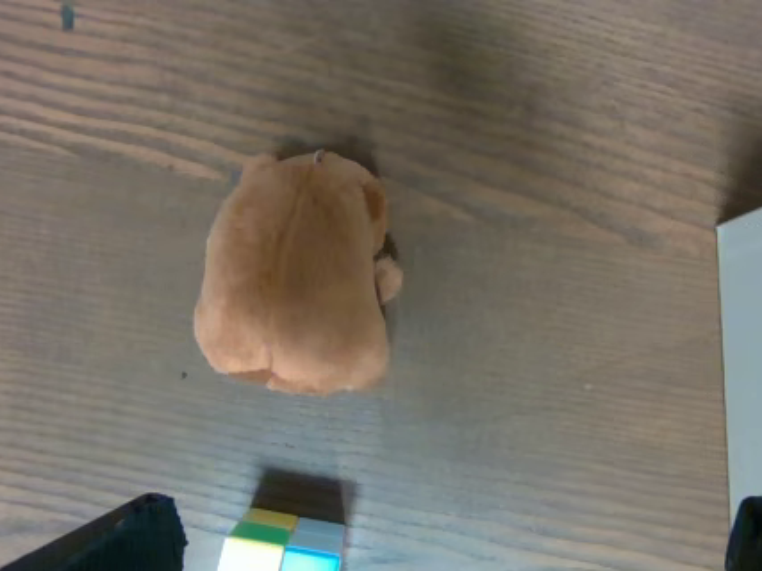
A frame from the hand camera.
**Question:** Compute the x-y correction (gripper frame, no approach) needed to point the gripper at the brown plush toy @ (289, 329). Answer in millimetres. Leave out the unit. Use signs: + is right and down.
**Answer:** (-62, 30)

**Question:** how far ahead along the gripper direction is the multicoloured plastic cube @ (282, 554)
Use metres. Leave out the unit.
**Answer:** 0.112

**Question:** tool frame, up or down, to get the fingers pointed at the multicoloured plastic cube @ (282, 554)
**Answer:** down

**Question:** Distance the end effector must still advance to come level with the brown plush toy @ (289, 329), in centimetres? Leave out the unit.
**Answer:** 13.3

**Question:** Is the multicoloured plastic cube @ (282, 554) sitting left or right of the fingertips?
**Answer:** left

